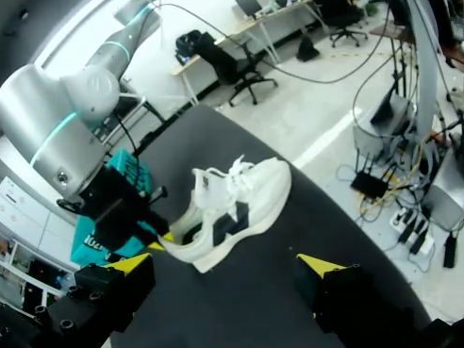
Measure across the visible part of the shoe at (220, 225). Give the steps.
Physical size ≈ 24.4 cm
Opposite edges: (199, 270), (250, 164)
Size in pixels = sqrt((250 - 199)^2 + (270 - 164)^2) = 118 px
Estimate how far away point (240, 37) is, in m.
2.56
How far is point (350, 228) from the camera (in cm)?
28.1
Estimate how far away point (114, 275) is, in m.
0.07
